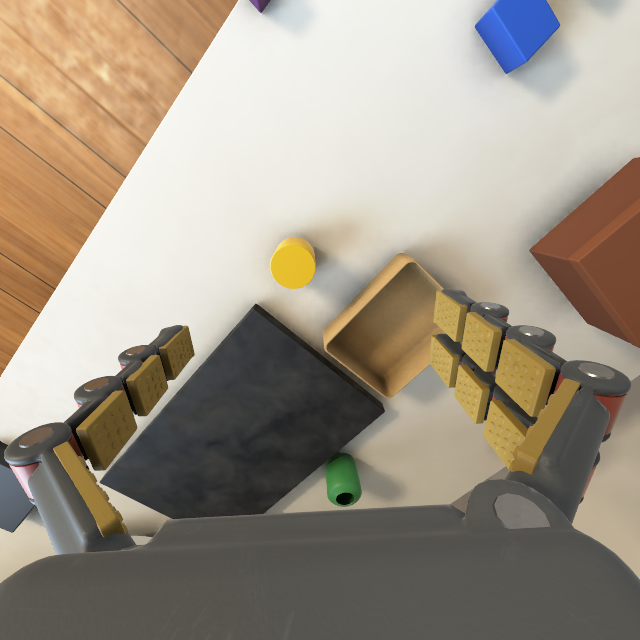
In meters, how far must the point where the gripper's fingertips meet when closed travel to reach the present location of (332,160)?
0.275

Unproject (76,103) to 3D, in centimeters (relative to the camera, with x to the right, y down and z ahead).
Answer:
(-74.8, -66.5, 93.4)

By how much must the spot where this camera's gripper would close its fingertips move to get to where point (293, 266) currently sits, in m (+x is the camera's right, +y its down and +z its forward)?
(-0.026, -0.068, 0.174)

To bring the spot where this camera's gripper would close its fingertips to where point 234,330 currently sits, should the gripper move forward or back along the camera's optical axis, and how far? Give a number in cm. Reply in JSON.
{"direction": "forward", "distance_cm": 24.6}

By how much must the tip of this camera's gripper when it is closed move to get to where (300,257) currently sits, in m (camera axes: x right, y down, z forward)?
(-0.018, -0.077, 0.171)

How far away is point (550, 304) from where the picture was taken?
441 mm

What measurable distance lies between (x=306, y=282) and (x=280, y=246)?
5.0cm

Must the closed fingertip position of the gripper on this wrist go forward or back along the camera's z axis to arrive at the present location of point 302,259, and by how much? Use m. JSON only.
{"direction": "forward", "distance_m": 0.172}

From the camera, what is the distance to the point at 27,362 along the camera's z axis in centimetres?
44.5

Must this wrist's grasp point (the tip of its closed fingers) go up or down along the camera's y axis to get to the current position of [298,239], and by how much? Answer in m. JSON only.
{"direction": "up", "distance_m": 0.106}

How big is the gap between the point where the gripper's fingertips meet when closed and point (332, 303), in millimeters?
262

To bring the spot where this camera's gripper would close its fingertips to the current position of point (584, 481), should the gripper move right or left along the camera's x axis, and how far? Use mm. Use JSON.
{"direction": "right", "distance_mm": 58}

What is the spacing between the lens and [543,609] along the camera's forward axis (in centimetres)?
3.6

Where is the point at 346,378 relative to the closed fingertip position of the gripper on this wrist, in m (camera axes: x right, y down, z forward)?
(0.044, 0.081, 0.291)

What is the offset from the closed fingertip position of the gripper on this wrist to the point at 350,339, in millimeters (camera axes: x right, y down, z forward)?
(49, 21, 279)

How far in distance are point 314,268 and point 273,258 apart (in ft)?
0.154

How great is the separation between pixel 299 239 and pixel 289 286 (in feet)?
0.215

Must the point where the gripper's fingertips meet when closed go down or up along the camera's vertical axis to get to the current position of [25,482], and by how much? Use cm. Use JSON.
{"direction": "down", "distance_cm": 3.8}

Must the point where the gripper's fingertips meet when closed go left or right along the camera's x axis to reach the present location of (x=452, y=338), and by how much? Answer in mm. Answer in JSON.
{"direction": "right", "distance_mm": 67}

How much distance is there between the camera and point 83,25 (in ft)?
2.841
